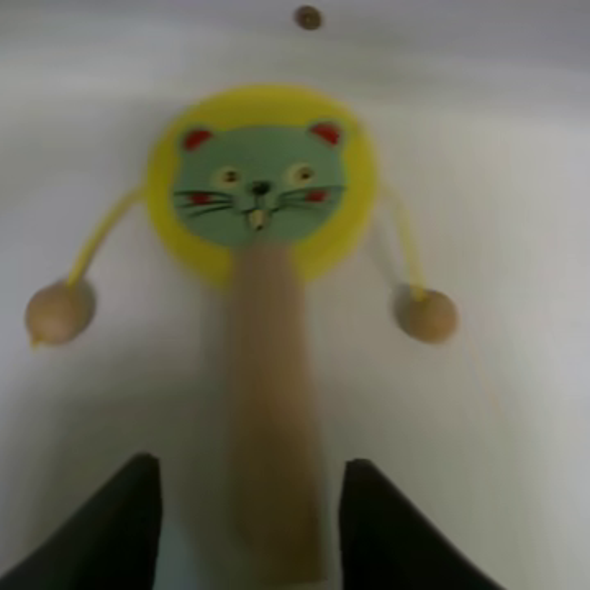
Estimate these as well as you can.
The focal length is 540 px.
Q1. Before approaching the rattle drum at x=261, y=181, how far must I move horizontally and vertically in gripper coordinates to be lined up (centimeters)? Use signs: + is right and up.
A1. 0.1, 4.0

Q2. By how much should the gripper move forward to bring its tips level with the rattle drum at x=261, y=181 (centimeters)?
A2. 4.7

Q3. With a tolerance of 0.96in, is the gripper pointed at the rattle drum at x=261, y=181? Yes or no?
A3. No

